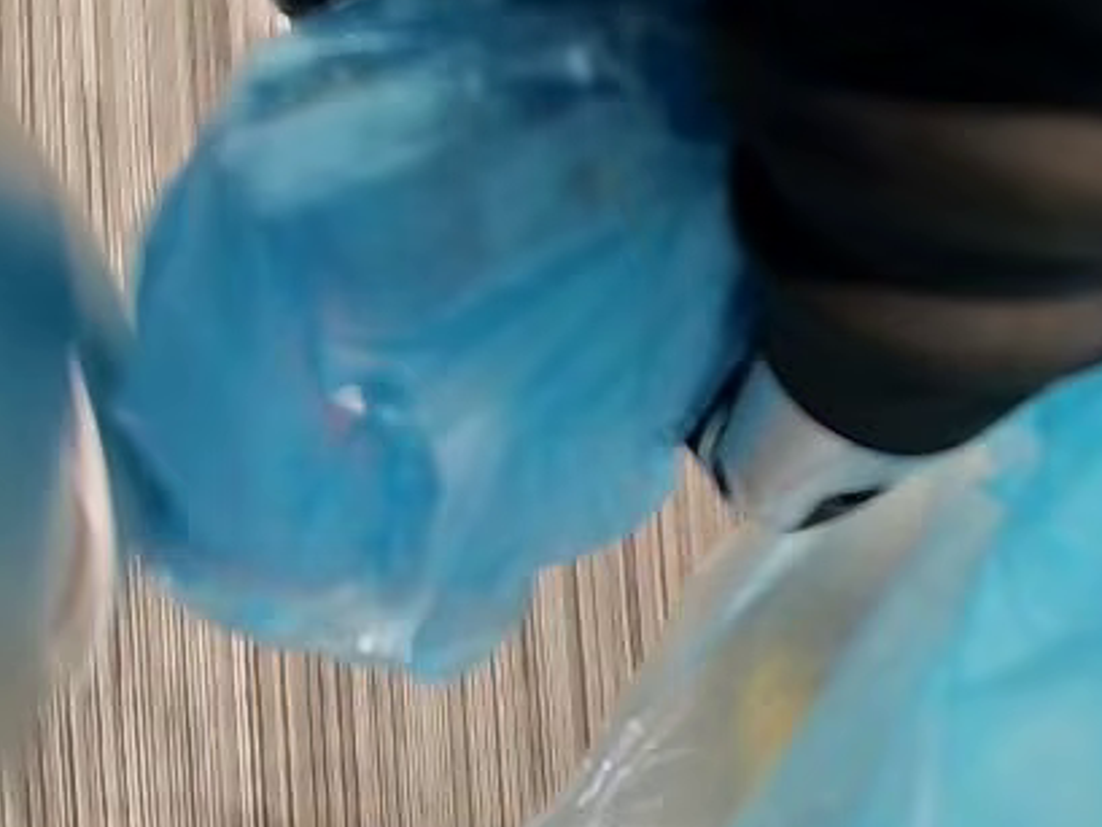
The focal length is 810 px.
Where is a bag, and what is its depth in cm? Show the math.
Location: (437, 316)
Opposite edges: (147, 240), (728, 368)
Size in the image = √((728 - 147)² + (368 - 240)²) = 595 px
Real size ≈ 5.8 cm
Depth = focal length × real size / size in the image = 810 × 5.8 / 595 = 7.9 cm
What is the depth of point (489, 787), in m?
0.571
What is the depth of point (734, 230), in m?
0.073
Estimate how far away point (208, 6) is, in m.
0.519
